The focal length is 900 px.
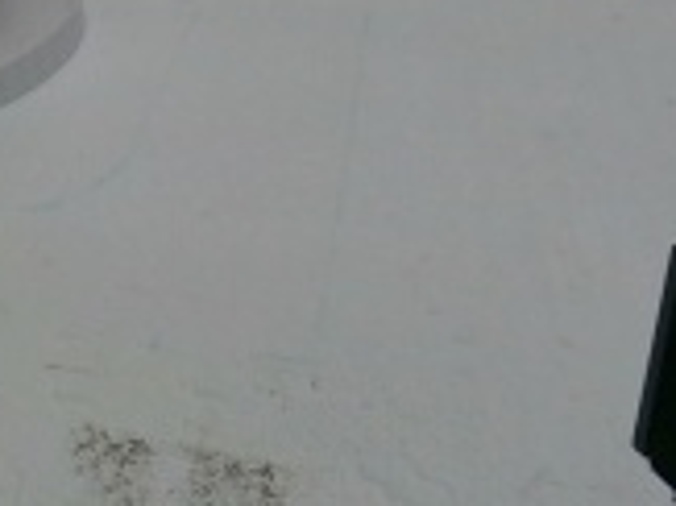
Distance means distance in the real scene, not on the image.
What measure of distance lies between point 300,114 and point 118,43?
0.313ft

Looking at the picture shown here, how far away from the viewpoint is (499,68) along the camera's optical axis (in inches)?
13.60

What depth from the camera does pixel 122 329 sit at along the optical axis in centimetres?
23.1

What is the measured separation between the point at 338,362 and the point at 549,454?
0.165ft

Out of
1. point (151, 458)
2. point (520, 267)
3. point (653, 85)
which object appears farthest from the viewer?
point (653, 85)

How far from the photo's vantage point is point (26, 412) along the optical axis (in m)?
0.21

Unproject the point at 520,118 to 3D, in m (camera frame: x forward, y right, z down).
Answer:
(0.320, 0.057, -0.045)

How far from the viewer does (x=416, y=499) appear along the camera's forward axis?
0.20 m

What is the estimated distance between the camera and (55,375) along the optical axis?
21.8 cm

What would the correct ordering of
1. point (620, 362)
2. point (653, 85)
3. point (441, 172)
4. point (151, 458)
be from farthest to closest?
point (653, 85) > point (441, 172) > point (620, 362) > point (151, 458)

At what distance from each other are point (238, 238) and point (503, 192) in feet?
0.26

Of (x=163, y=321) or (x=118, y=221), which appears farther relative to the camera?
(x=118, y=221)

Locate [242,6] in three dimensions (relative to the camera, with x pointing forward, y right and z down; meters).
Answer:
(0.391, -0.042, -0.107)

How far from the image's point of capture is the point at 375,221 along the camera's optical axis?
0.27m

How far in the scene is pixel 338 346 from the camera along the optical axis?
231 millimetres

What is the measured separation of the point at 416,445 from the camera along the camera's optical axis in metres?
0.21

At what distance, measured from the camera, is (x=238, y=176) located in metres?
0.29

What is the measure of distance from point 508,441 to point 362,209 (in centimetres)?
8.9

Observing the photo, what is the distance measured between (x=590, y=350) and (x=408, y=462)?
5.8 cm

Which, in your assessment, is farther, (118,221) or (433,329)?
(118,221)

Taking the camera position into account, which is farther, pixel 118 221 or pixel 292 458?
pixel 118 221

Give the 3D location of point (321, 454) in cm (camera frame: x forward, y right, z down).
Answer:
(20.5, -0.4, 4.5)

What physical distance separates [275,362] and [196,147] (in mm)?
103
